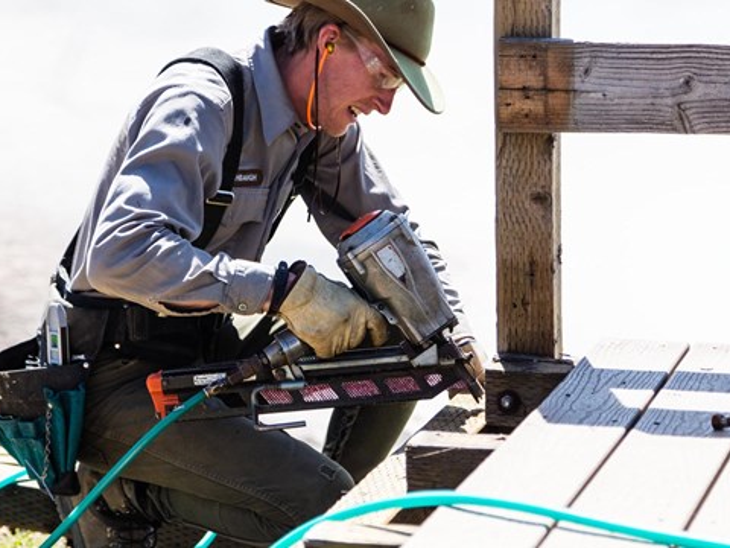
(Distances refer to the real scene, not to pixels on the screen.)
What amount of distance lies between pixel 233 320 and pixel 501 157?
2.99ft

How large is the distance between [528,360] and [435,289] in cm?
38

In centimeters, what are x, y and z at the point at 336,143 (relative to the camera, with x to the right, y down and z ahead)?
(-7, -35, 440)

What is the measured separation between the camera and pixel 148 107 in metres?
3.82

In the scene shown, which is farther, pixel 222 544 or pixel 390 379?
pixel 222 544

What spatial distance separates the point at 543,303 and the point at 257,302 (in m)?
0.78

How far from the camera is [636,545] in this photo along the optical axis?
98.0 inches

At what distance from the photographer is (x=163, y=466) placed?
13.2 ft

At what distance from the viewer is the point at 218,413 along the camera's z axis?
13.1 feet

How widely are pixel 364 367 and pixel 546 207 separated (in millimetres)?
586

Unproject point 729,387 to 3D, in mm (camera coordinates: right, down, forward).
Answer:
(772, 240, 3491)

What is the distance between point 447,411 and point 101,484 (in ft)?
2.89

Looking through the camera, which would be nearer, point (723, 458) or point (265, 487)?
point (723, 458)

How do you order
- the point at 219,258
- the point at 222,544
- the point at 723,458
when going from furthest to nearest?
the point at 222,544 → the point at 219,258 → the point at 723,458

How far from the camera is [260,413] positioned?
13.0ft

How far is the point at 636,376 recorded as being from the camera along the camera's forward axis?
3624 mm

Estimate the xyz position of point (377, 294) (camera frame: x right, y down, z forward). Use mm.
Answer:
(30, 48, 3879)

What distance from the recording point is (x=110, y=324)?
4.05m

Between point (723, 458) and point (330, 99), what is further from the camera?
point (330, 99)

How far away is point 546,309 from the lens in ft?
13.5

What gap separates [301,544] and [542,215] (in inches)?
48.1

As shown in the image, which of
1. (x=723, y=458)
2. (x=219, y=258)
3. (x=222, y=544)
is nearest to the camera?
(x=723, y=458)

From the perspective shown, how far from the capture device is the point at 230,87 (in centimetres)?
393
